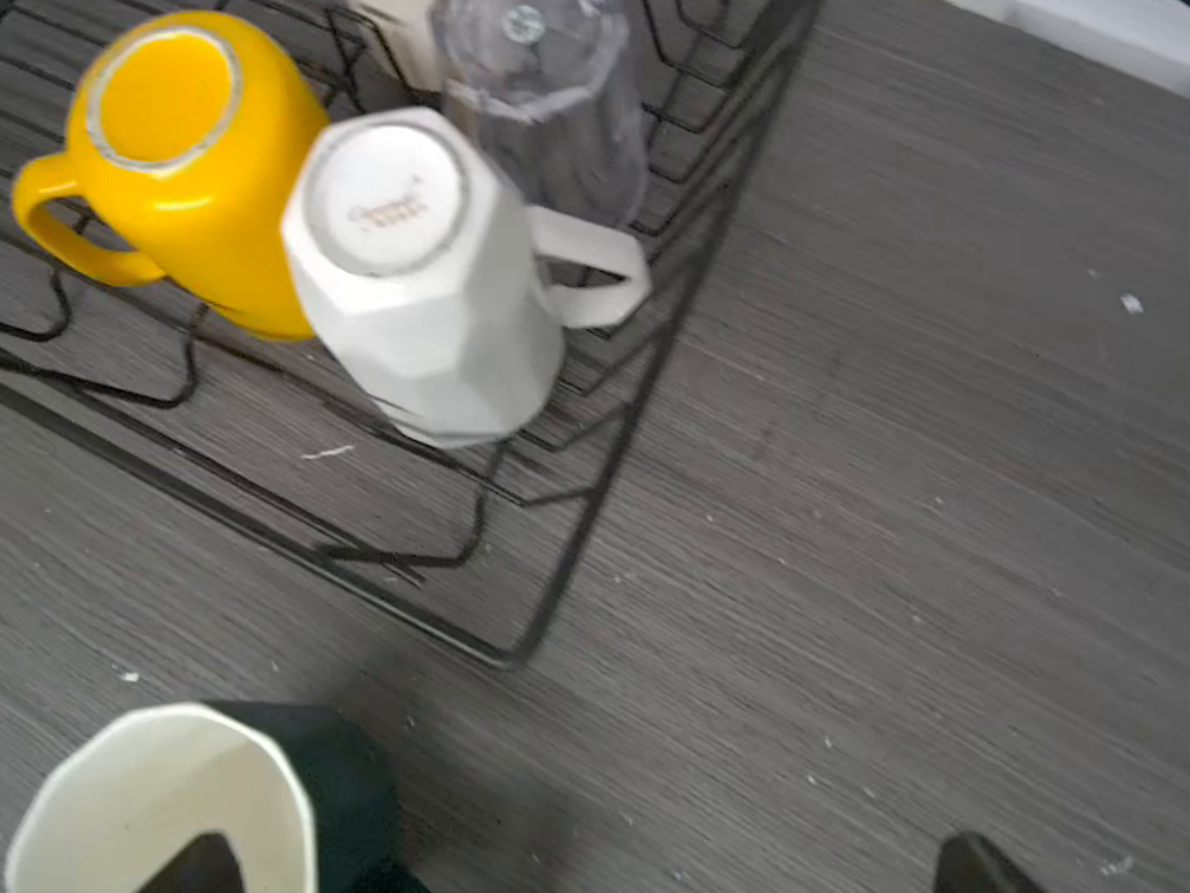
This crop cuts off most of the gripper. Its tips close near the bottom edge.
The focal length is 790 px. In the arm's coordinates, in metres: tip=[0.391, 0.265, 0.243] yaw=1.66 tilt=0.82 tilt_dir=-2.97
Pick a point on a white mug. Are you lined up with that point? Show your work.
White mug: pixel (418, 245)
Spot straight below the gripper: (653, 772)
Offset right in the picture ≈ -0.058 m
Offset up in the picture ≈ 0.130 m
Picture right, in the arm's axes = (cos(yaw), sin(yaw)) = (cos(1.66), sin(1.66)) = (-0.089, 0.996)
Picture up, in the arm's axes = (-sin(yaw), cos(yaw)) = (-0.996, -0.089)
Move = offset right × picture right + offset up × picture up = -0.058 × (-0.089, 0.996) + 0.130 × (-0.996, -0.089) = (-0.124, -0.069) m
New position = tip + move = (0.391, 0.265) + (-0.124, -0.069) = (0.267, 0.196) m
Length of the move = √((-0.124)² + (-0.069)²) = 0.142 m
Lined up (within 0.02 m)? 0.142 ≥ 0.02, so no
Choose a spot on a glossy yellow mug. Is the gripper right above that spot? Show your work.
Glossy yellow mug: pixel (197, 117)
Spot straight below the gripper: (653, 772)
Offset right in the picture ≈ -0.134 m
Offset up in the picture ≈ 0.179 m
Picture right, in the arm's axes = (cos(yaw), sin(yaw)) = (cos(1.66), sin(1.66)) = (-0.089, 0.996)
Picture up, in the arm's axes = (-sin(yaw), cos(yaw)) = (-0.996, -0.089)
Move = offset right × picture right + offset up × picture up = -0.134 × (-0.089, 0.996) + 0.179 × (-0.996, -0.089) = (-0.166, -0.149) m
New position = tip + move = (0.391, 0.265) + (-0.166, -0.149) = (0.225, 0.116) m
Length of the move = √((-0.166)² + (-0.149)²) = 0.223 m
Lined up (within 0.02 m)? 0.223 ≥ 0.02, so no
